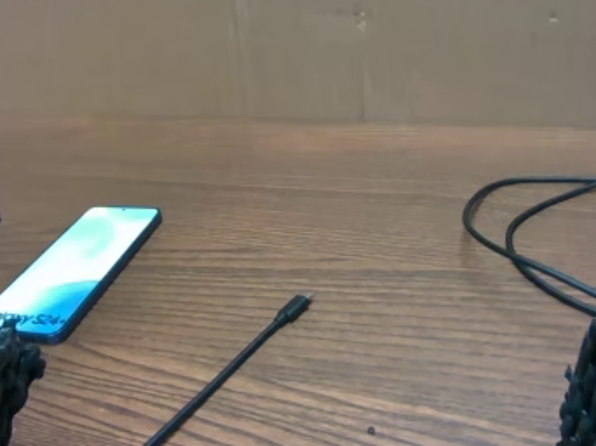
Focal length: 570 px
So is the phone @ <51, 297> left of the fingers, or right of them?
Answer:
left
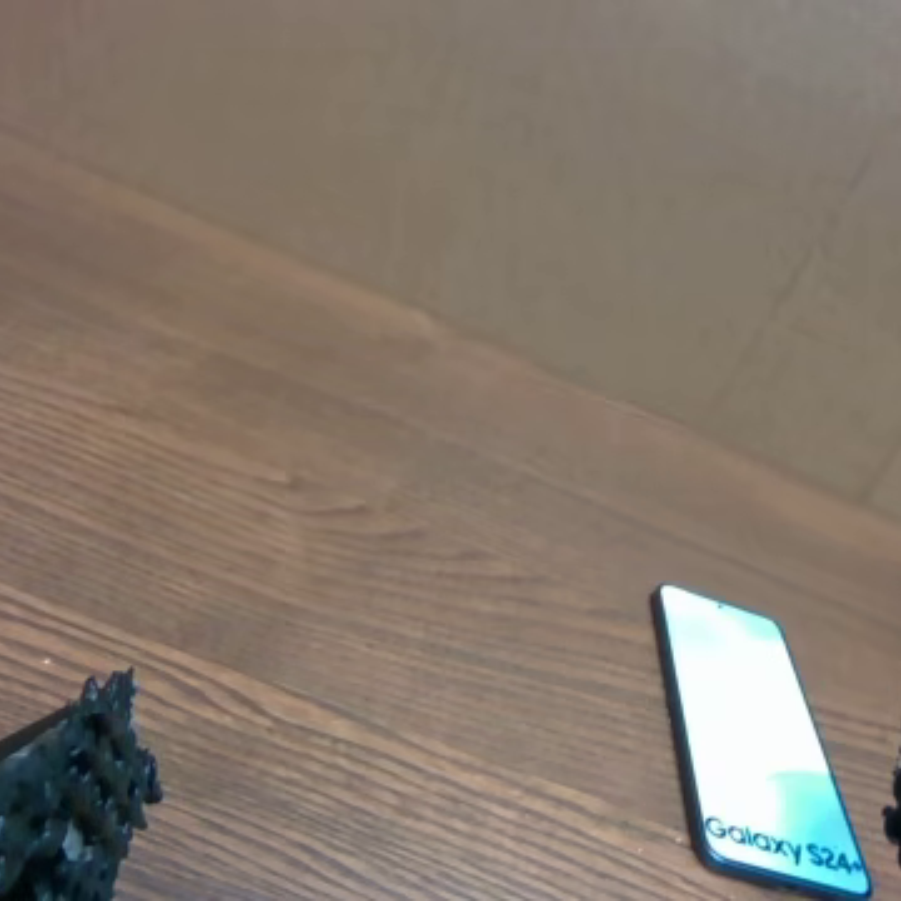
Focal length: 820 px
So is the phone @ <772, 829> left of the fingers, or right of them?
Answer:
right
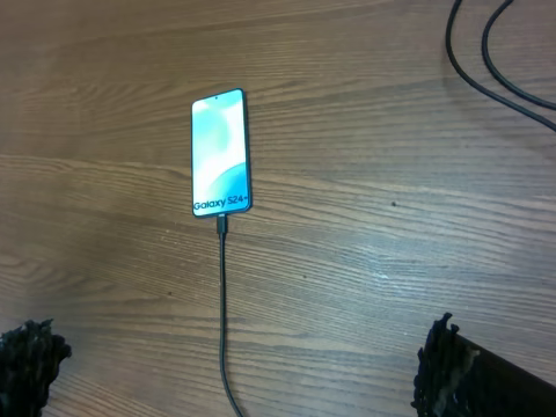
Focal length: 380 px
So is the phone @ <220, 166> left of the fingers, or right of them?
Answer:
left
